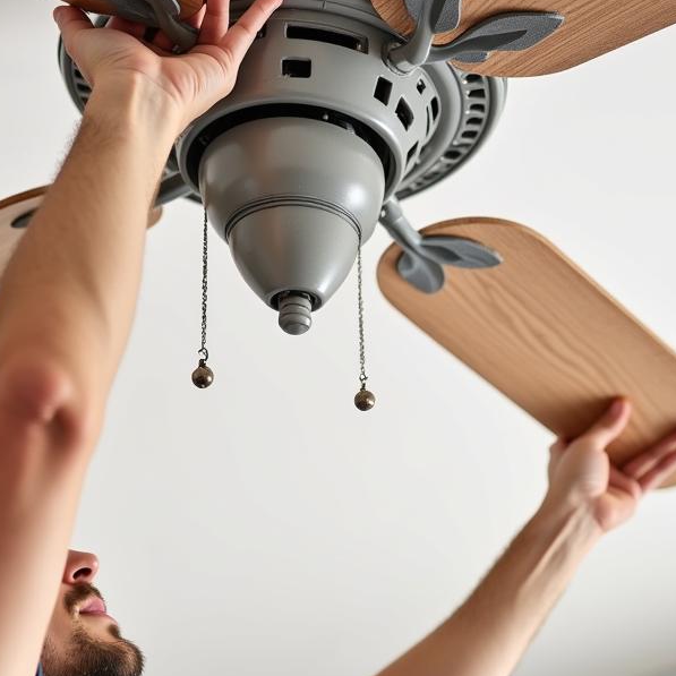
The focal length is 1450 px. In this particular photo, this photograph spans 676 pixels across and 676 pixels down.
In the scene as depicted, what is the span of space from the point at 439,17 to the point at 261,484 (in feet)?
3.97

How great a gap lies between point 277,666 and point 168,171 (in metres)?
1.64

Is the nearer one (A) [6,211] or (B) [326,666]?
(A) [6,211]

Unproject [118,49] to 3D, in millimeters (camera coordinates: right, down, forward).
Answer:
(-145, -190, 958)

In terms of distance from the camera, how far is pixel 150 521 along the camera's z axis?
7.15ft

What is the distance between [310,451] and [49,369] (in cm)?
133

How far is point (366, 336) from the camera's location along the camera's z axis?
6.17 ft

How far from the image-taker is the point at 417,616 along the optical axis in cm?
252

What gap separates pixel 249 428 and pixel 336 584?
1.67 ft

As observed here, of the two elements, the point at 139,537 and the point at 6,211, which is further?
the point at 139,537

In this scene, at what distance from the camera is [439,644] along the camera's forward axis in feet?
4.90

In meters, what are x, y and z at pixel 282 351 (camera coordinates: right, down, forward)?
(-0.07, 0.02, 1.86)

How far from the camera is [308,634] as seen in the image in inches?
101

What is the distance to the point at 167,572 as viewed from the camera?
7.59ft

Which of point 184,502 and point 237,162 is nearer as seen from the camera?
point 237,162

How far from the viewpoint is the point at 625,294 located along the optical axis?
185 centimetres

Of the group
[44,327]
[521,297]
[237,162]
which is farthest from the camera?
[521,297]

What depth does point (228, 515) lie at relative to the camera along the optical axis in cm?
219

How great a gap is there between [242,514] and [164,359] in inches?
16.2

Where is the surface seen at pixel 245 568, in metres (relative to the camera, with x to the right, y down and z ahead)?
(-0.15, 0.37, 2.33)

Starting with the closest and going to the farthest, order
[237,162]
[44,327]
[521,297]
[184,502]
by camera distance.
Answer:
1. [44,327]
2. [237,162]
3. [521,297]
4. [184,502]

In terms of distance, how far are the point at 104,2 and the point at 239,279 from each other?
2.49 feet

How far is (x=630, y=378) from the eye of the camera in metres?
1.41
